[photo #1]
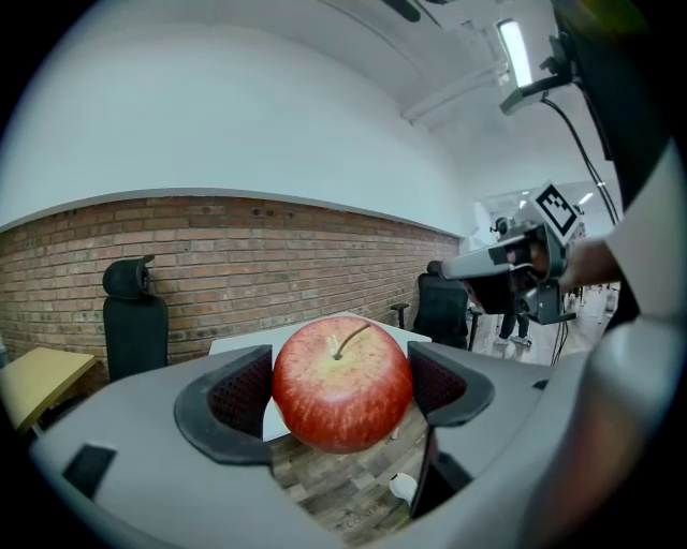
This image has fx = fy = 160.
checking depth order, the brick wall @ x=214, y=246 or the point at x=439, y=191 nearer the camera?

The brick wall @ x=214, y=246.

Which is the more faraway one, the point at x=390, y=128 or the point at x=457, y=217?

The point at x=457, y=217.

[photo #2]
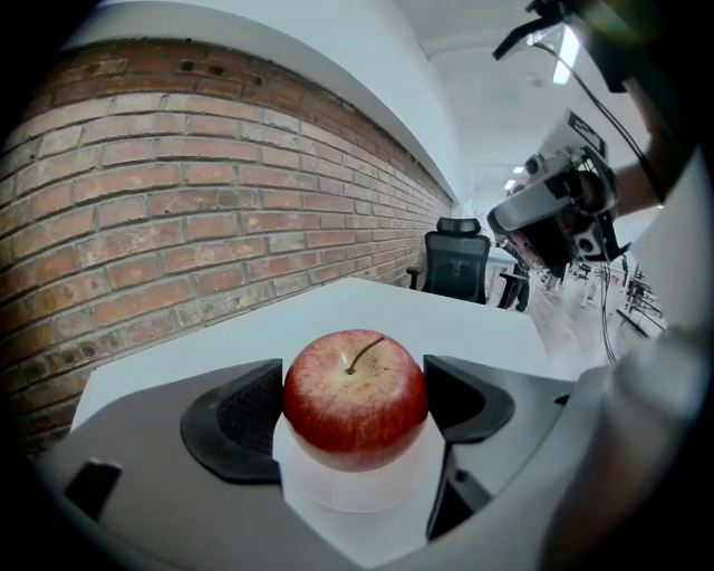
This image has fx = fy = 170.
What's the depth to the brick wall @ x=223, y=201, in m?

0.28 metres.

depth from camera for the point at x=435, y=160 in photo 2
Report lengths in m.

0.96 metres.

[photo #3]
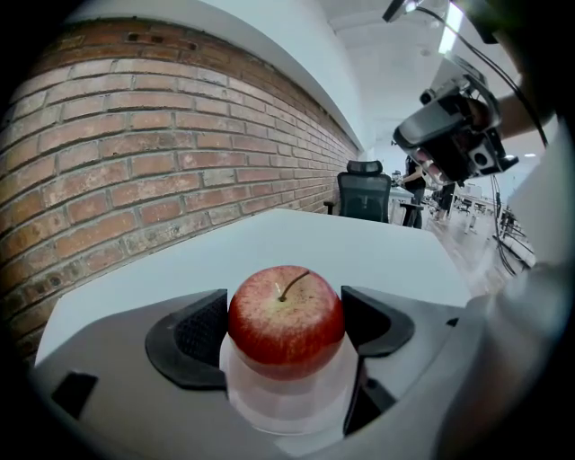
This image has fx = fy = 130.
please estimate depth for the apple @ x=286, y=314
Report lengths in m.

0.07 metres.

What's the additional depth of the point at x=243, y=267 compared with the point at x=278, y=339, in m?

0.17 metres.

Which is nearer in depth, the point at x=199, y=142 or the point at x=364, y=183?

The point at x=199, y=142.

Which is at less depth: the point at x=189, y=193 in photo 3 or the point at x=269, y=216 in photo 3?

The point at x=189, y=193 in photo 3.

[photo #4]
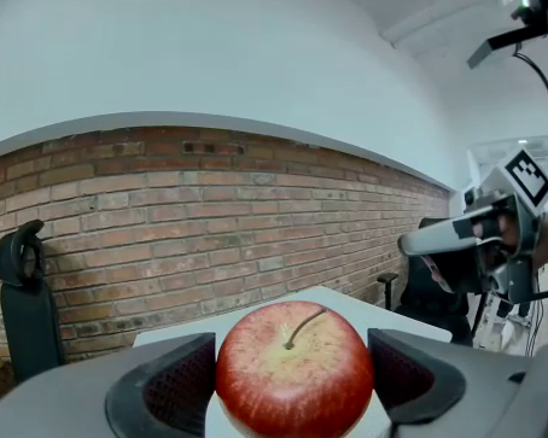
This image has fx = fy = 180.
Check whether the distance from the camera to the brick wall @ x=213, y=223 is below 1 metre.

Yep.

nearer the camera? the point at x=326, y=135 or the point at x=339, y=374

The point at x=339, y=374.

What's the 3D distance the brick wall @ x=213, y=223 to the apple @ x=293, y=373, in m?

0.62 metres.

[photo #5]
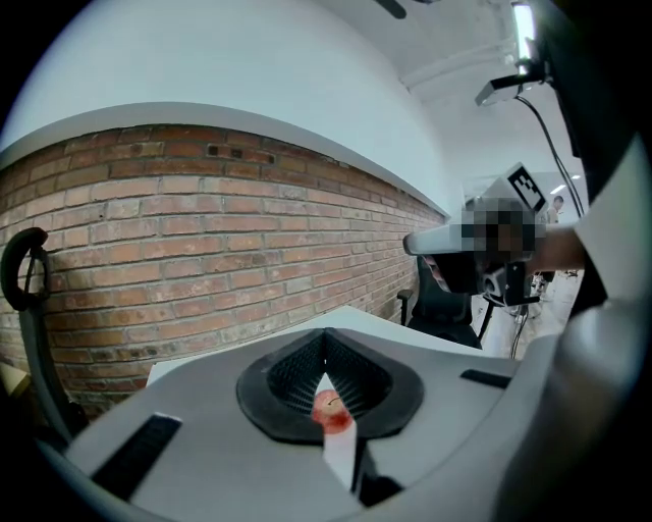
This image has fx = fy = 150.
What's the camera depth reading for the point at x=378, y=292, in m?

0.92 metres.

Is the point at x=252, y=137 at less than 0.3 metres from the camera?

Nope.

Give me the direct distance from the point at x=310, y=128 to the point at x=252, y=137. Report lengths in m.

0.20 metres.

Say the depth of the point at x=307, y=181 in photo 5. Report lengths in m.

0.56 metres.

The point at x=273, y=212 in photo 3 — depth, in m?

0.54 metres.

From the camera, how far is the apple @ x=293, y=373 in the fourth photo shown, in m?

0.06 metres.

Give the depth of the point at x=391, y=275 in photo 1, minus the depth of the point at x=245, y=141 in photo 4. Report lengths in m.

0.64 metres.

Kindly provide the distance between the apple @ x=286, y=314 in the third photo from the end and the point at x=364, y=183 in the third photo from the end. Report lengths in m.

1.37 metres.

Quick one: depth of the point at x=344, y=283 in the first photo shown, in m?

1.06 metres.

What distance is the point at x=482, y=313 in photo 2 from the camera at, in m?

0.34 metres.

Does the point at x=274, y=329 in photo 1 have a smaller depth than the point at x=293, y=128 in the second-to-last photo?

Nope.

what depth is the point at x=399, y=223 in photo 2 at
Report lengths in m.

0.94 metres.

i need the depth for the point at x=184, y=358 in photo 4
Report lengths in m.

0.06 metres.

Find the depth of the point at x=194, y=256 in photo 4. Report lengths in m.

0.60 metres.

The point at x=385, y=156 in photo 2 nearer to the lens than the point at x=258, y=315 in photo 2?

Nope.

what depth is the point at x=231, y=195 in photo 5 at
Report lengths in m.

0.40 metres.

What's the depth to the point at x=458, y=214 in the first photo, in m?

2.28 metres.

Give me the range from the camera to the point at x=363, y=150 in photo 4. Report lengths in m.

0.85 metres.

